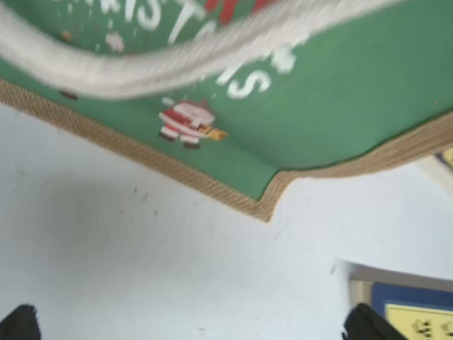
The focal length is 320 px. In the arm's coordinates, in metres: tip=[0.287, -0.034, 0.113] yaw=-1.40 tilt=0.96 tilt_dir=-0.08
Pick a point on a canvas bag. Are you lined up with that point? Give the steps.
Canvas bag: pixel (323, 20)
Where the gripper would land if it went straight down: (130, 311)
Gap right in the image ≈ 0.033 m
Gap up in the image ≈ 0.083 m
Image right, in the arm's axes = (cos(yaw), sin(yaw)) = (cos(-1.40), sin(-1.40)) = (0.170, -0.985)
Image up, in the arm's axes = (-sin(yaw), cos(yaw)) = (0.985, 0.170)
Move = gap right · image right + gap up · image up = 0.033 · (0.170, -0.985) + 0.083 · (0.985, 0.170) = (0.087, -0.018) m
Target = tip + move = (0.287, -0.034) + (0.087, -0.018) = (0.374, -0.052) m
Distance to move = √(0.087² + (-0.018)²) = 0.089 m
Lined up (within 0.02 m)? 0.089 ≥ 0.02, so no
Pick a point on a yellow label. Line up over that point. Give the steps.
Yellow label: pixel (448, 334)
Where the gripper would land if it went straight down: (130, 311)
Gap right in the image ≈ 0.233 m
Gap up in the image ≈ -0.018 m
Image right, in the arm's axes = (cos(yaw), sin(yaw)) = (cos(-1.40), sin(-1.40)) = (0.170, -0.985)
Image up, in the arm's axes = (-sin(yaw), cos(yaw)) = (0.985, 0.170)
Move = gap right · image right + gap up · image up = 0.233 · (0.170, -0.985) + (-0.018) · (0.985, 0.170) = (0.022, -0.233) m
Target = tip + move = (0.287, -0.034) + (0.022, -0.233) = (0.309, -0.267) m
Distance to move = √(0.022² + (-0.233)²) = 0.234 m
Lined up already (within 0.02 m)? 0.234 ≥ 0.02, so no
